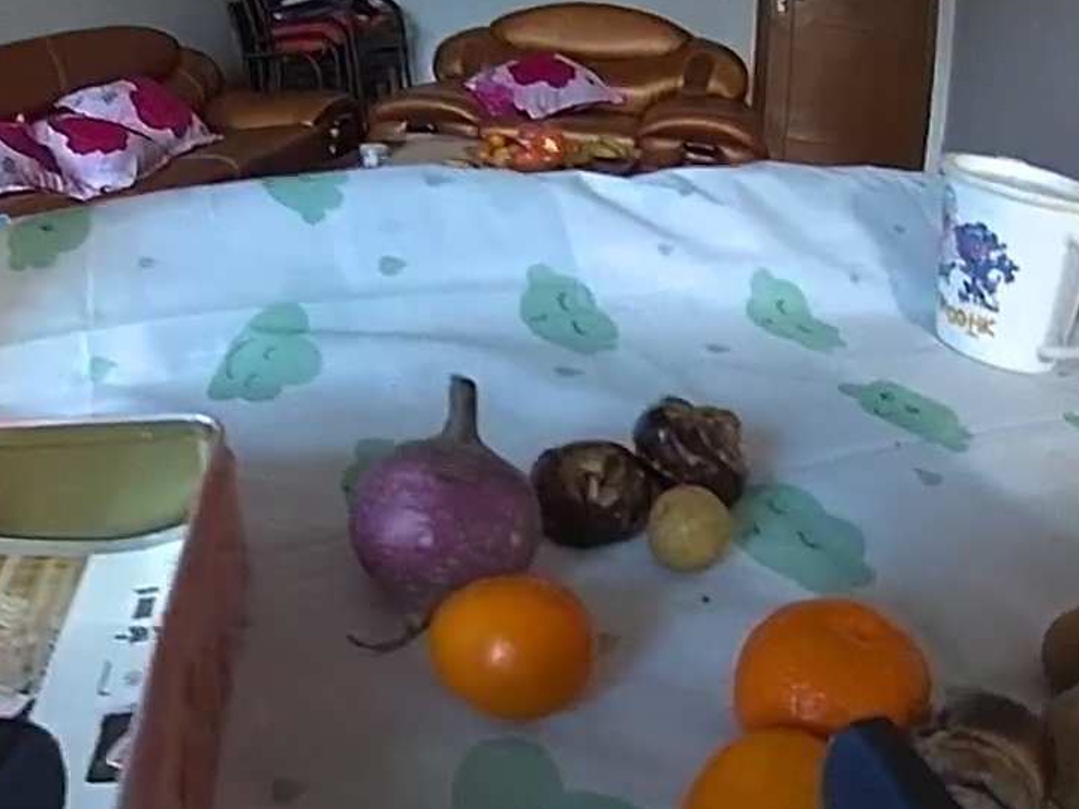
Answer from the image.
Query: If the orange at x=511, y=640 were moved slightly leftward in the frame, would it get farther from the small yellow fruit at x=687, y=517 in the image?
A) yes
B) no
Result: A
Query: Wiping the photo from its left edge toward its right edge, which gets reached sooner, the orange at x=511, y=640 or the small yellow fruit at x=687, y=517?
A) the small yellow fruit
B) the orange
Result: B
